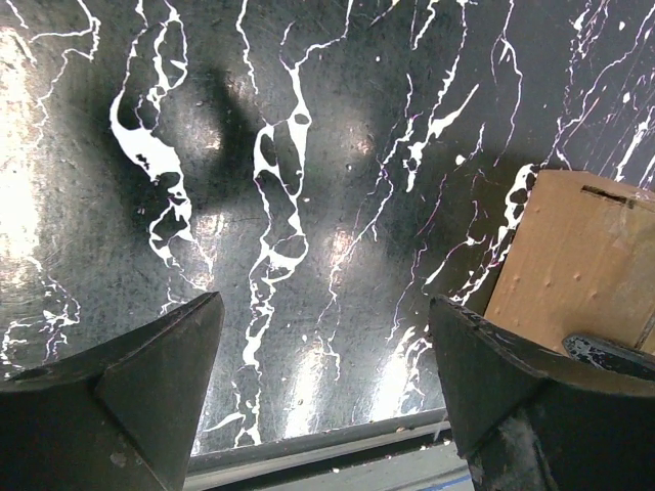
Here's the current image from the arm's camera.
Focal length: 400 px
**How far is pixel [634, 298] from where the picture was taken? Roughly is fine. Say it as you would aloud.**
twenty centimetres

**How far off is pixel [350, 359] from whoever took this picture? Roughly is fine. Say it as you would aloud.**
twenty-five centimetres

**depth from camera for pixel [605, 93]
Roughly is fine. Say it as you would aloud.**
twenty-five centimetres

